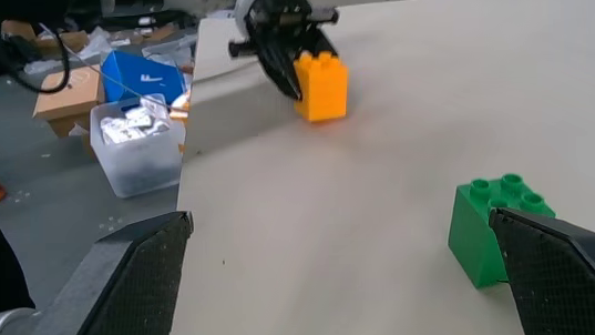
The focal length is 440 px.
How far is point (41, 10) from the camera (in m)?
0.291
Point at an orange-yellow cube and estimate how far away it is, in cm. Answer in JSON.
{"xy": [322, 75], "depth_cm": 32.1}
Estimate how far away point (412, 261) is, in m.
0.219
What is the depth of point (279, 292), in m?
0.208
